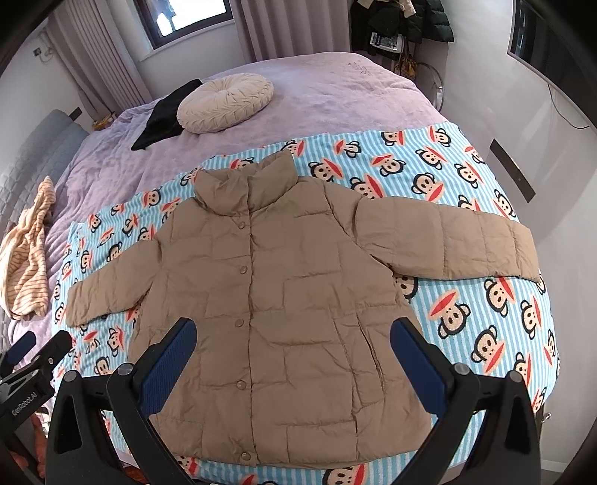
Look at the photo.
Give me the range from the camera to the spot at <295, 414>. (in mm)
288 mm
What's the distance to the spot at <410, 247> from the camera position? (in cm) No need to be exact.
38 cm
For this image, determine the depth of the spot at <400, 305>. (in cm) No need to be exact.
34 cm
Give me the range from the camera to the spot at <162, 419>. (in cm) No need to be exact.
29 cm
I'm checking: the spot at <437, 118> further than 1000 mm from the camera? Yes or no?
No
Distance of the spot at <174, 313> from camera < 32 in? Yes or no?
Yes
